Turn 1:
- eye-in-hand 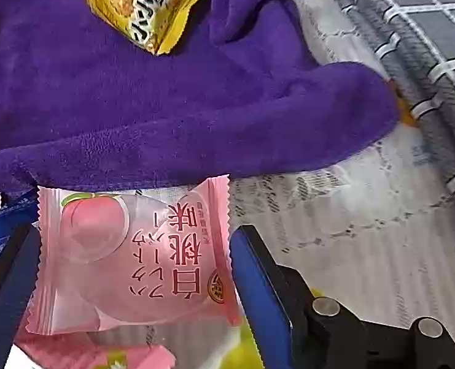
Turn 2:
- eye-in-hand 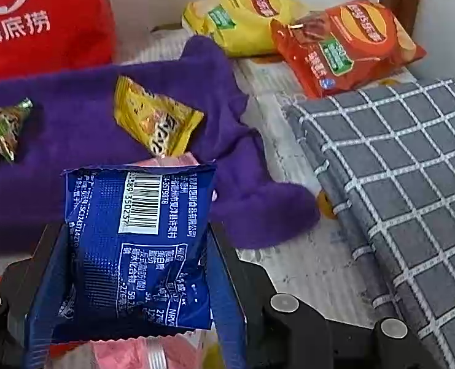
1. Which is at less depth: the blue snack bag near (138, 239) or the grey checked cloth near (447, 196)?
Looks like the blue snack bag.
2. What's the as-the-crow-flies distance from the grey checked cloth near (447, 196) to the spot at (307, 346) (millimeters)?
Approximately 286 mm.
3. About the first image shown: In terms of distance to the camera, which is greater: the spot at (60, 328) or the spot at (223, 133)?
That's the spot at (223, 133).
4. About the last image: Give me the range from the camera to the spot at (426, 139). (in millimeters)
Roughly 342 mm from the viewpoint.
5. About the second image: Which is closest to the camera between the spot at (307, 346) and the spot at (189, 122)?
The spot at (307, 346) is the nearer one.
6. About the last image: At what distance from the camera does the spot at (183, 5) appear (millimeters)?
I'd say 519 mm.
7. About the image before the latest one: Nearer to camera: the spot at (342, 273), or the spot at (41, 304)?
The spot at (41, 304), by the look of it.
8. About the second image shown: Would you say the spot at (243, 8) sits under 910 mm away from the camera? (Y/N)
Y
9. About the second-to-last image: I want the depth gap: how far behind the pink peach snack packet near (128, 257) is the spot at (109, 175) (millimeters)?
Looks like 55 mm.
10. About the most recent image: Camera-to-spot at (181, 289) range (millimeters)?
The spot at (181, 289) sits about 110 mm away.
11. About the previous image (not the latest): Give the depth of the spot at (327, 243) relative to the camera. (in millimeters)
Depth: 167 mm.
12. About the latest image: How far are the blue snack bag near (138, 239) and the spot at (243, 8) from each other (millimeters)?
That's roughly 423 mm.
